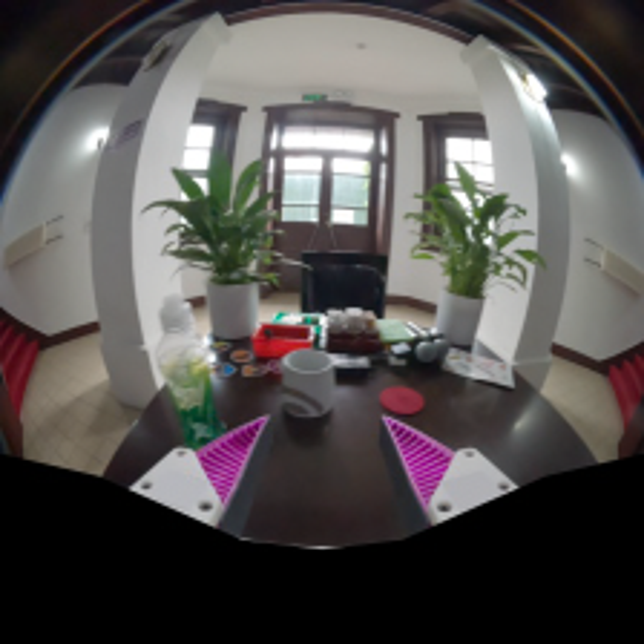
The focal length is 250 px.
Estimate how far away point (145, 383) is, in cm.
111.5
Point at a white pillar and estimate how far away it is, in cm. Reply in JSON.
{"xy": [518, 326], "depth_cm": 84.1}
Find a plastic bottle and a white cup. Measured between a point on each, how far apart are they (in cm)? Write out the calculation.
Plastic bottle: at (182, 357), depth ≈ 23.2 cm
White cup: at (306, 375), depth ≈ 32.0 cm
Difference in the image plane ≈ 12.9 cm
Depth difference = 32.0 - 23.2 = 8.8 cm
Total distance = √(difference in the image plane² + depth difference²) = √(12.9² + 8.8²) = 15.6 cm
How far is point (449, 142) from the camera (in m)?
2.959
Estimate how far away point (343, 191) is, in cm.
378.3
